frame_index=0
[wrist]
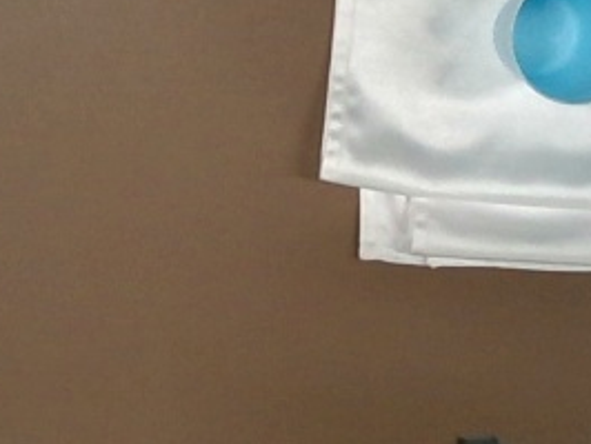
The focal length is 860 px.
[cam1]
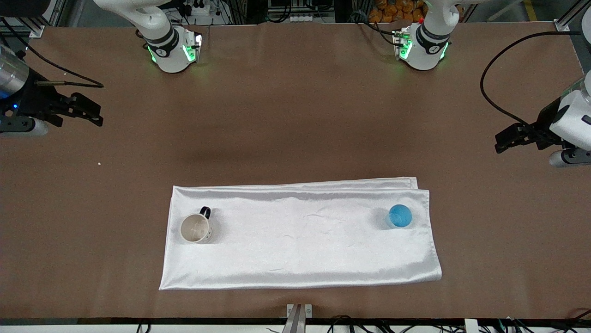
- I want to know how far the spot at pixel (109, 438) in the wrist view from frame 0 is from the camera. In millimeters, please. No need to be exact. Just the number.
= 609
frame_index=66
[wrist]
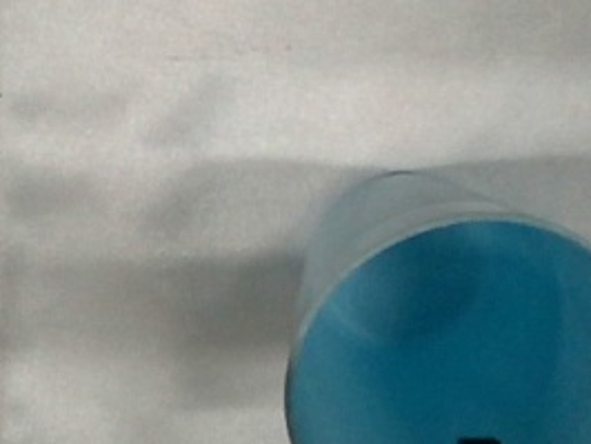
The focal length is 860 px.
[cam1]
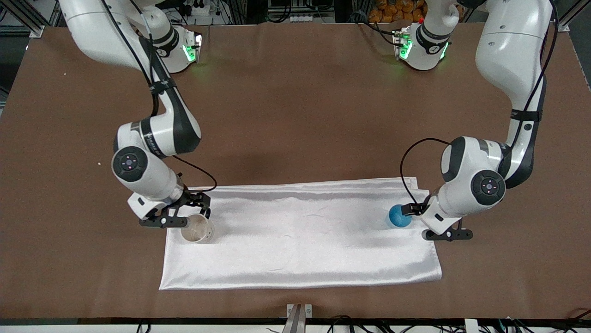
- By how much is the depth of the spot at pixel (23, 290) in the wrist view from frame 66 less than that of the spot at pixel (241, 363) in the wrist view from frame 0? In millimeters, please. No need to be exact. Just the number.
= 342
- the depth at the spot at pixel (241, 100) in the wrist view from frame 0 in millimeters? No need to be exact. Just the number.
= 560
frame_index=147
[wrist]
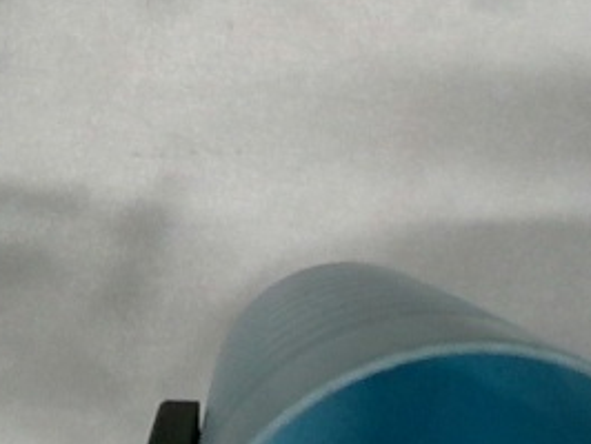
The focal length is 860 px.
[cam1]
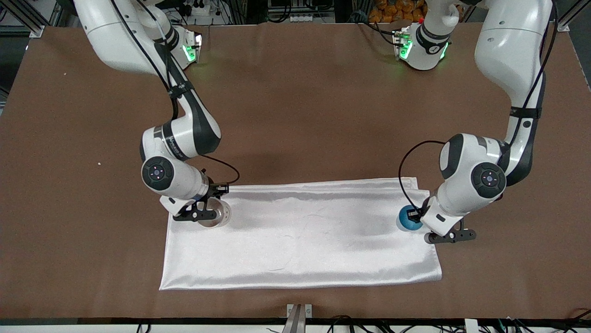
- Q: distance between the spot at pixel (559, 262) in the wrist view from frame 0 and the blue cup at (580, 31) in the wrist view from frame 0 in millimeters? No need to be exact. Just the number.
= 172
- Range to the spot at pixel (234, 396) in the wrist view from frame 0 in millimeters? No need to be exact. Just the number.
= 603
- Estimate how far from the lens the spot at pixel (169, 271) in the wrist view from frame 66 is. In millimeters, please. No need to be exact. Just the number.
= 255
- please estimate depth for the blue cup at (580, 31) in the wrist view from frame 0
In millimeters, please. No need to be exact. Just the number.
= 466
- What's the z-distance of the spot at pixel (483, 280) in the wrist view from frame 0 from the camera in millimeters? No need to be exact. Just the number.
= 586
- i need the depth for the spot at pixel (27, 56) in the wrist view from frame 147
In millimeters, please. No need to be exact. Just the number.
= 260
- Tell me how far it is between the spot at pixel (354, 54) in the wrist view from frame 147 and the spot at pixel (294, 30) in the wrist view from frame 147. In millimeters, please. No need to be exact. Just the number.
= 20
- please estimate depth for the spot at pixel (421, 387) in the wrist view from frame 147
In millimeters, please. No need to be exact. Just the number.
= 202
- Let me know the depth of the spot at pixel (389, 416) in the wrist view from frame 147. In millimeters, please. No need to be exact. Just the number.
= 204
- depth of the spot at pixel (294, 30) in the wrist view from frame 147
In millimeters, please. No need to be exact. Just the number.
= 265
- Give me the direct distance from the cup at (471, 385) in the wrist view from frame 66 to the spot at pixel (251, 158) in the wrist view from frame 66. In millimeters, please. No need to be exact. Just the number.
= 88
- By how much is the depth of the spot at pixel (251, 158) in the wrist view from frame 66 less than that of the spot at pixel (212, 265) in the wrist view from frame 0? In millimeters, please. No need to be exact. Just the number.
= 335
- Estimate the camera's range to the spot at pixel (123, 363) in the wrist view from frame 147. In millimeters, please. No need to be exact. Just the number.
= 278
